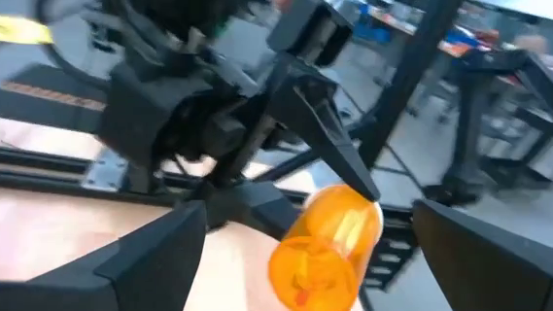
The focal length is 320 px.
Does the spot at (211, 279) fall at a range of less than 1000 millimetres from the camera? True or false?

true

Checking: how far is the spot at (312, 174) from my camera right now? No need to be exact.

Its depth is about 739 millimetres.

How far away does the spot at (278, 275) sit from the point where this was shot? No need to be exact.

Looks like 139 millimetres.

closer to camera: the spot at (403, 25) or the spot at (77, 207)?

Looks like the spot at (77, 207).

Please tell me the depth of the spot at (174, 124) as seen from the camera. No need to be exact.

Somewhere near 173 millimetres.

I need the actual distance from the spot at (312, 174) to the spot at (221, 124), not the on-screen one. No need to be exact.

Close to 569 millimetres.

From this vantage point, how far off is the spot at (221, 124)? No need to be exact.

Estimated at 186 millimetres.

